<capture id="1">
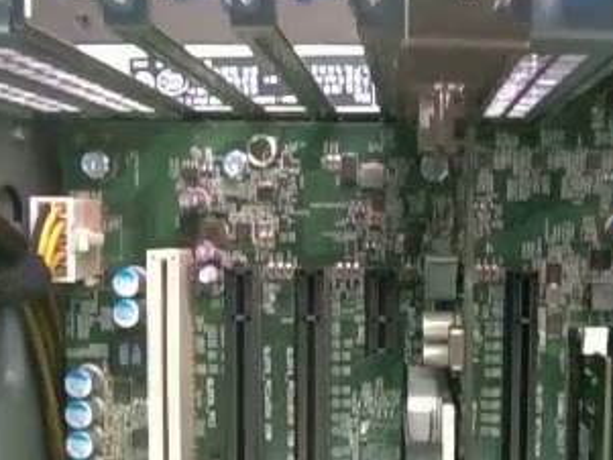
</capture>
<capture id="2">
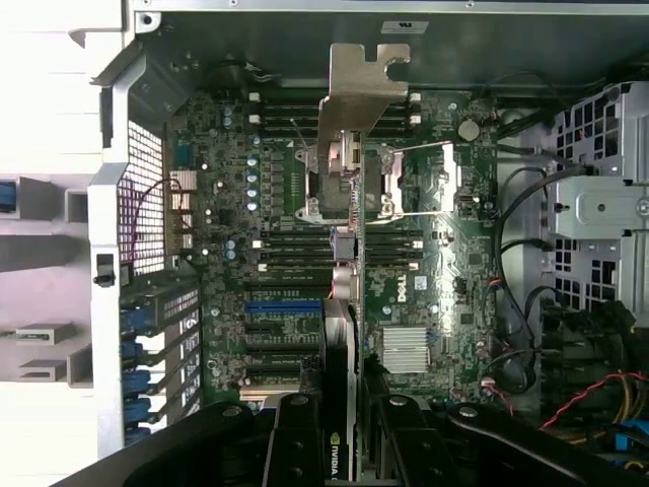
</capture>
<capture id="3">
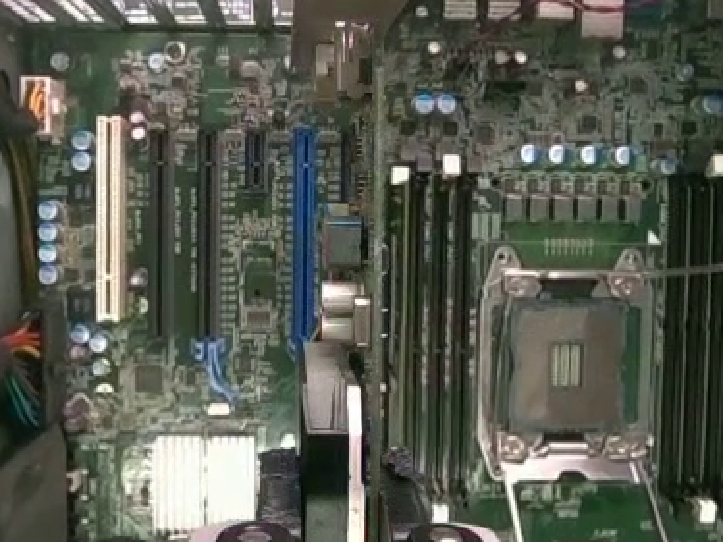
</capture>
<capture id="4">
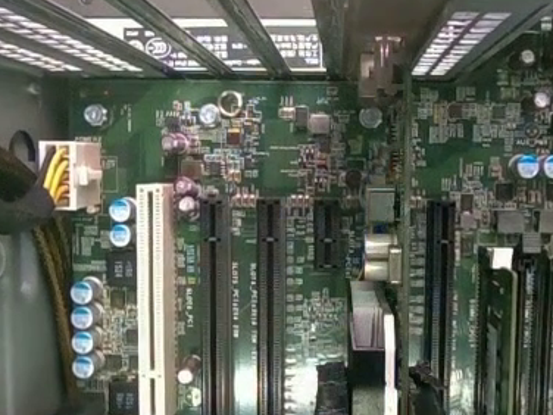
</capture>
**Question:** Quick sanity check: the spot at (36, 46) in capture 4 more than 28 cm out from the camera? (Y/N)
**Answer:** N

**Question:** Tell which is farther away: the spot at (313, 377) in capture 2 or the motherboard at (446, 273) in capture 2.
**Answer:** The motherboard at (446, 273) in capture 2

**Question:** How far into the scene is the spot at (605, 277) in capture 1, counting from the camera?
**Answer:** 22.7 cm

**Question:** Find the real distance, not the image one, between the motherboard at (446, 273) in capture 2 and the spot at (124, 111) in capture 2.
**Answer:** 30.0 cm

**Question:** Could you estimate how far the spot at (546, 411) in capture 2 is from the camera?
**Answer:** 34.2 cm

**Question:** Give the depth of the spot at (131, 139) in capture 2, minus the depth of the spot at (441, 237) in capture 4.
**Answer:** 7.3 cm

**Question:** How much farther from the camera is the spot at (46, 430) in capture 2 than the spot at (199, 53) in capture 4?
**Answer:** 22.4 cm

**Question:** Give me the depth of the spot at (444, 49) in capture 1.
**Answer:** 13.6 cm

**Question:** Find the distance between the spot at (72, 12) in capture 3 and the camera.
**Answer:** 28.5 cm

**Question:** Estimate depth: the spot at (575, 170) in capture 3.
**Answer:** 33.6 cm

